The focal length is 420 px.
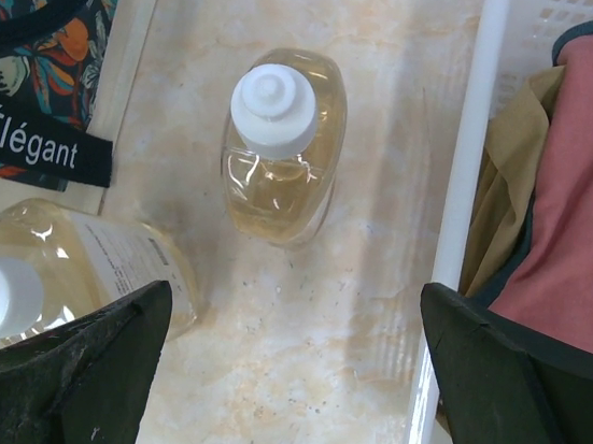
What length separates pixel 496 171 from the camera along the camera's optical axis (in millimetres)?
247

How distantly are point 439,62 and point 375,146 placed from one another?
85 millimetres

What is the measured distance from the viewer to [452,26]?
1.089 feet

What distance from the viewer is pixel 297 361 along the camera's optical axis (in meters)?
0.313

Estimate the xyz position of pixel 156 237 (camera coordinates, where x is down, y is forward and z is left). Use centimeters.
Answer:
(1.0, 28.4, 9.3)

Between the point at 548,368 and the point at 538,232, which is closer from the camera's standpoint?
the point at 548,368

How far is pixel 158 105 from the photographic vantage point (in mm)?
340

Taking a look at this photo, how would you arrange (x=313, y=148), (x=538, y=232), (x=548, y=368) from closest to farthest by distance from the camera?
(x=548, y=368), (x=313, y=148), (x=538, y=232)

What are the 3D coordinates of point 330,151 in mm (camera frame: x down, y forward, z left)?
(-29, 176, -14)

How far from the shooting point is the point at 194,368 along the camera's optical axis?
317 millimetres

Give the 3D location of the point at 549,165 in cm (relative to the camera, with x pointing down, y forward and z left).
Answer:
(-2.9, 20.9, -12.8)

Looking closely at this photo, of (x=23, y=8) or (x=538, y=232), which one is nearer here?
(x=538, y=232)

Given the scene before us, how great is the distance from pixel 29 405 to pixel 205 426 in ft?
0.869

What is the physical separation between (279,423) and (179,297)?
0.124 m

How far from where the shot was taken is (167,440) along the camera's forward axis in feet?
1.025

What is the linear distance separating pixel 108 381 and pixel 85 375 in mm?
12

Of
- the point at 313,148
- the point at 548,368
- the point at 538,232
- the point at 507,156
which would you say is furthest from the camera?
the point at 507,156

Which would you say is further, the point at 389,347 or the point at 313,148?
the point at 389,347

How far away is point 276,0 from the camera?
1.126ft

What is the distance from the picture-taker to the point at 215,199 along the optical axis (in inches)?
12.96

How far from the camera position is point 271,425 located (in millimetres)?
309

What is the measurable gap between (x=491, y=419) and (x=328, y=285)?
8.89 inches

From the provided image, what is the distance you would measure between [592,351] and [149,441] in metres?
0.297
